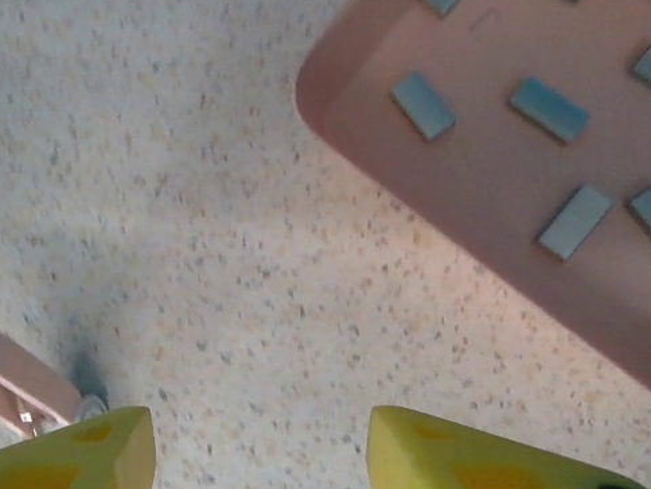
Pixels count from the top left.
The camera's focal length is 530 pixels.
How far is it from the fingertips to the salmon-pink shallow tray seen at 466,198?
146 mm away.
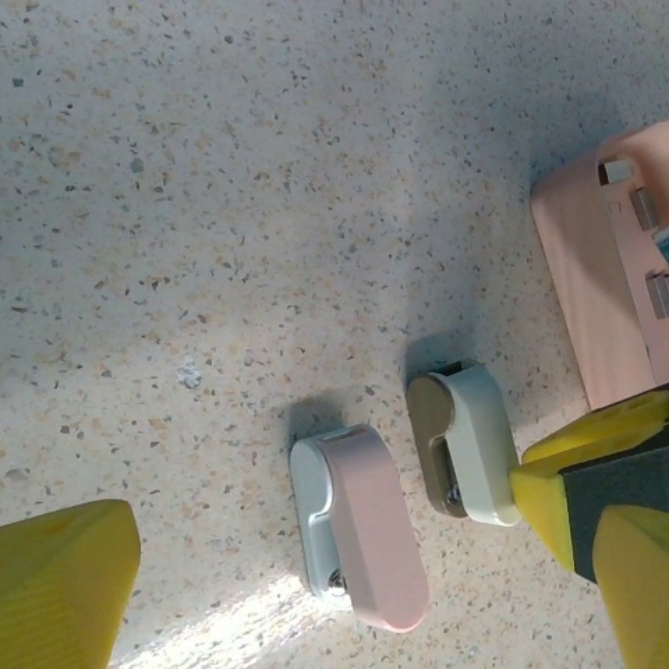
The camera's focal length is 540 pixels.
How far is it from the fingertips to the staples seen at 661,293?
313 mm away.
